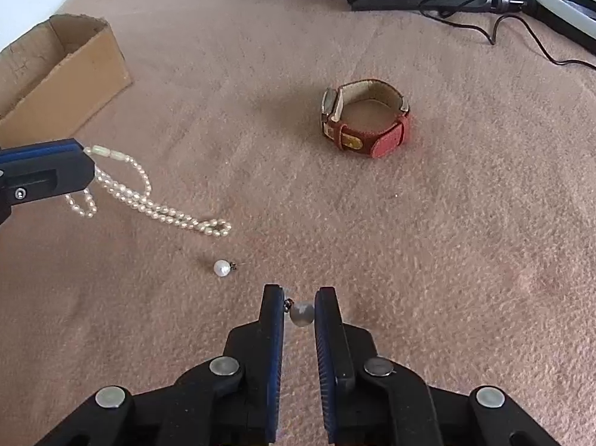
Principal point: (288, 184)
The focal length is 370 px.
Can you work out the 3D position of the brown-strapped watch relative to the camera? Please use x right, y down, z forward and give the numbers in centimetres.
Answer: (4.9, -5.8, 24.2)
